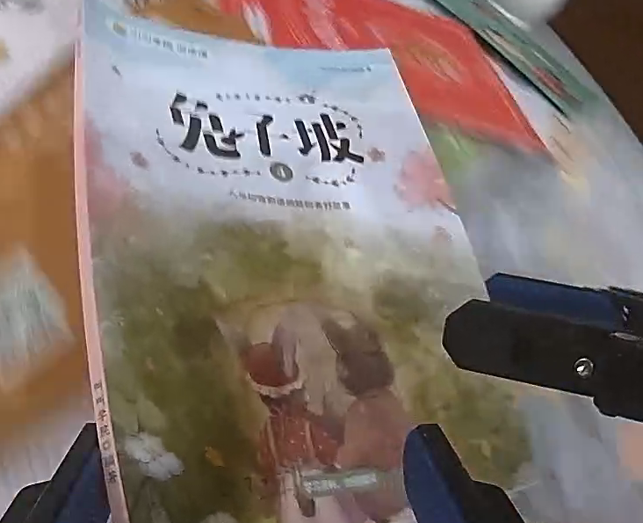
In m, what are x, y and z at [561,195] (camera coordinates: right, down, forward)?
(0.172, -0.048, 0.358)

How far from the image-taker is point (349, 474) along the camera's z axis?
0.15 meters

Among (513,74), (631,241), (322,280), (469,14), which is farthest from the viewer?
(469,14)

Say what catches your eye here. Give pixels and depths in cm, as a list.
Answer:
- red book (441,70): 35.8 cm
- pale-blue picture book (266,270): 17.9 cm

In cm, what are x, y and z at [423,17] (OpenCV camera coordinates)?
(9.0, -20.5, 41.9)

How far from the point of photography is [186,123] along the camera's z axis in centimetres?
19.7

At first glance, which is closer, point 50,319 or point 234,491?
point 234,491

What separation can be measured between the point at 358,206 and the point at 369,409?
0.08 meters

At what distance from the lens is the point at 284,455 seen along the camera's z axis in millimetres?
148

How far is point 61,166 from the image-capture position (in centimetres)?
19.1

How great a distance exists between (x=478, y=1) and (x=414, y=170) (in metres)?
0.43

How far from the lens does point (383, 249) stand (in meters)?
0.21

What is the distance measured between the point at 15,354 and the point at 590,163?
0.44 m

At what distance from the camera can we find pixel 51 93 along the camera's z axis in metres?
0.21

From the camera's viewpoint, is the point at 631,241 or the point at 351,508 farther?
the point at 631,241

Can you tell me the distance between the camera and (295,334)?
0.564ft

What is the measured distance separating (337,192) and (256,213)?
0.04 m

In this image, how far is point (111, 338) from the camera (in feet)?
0.44
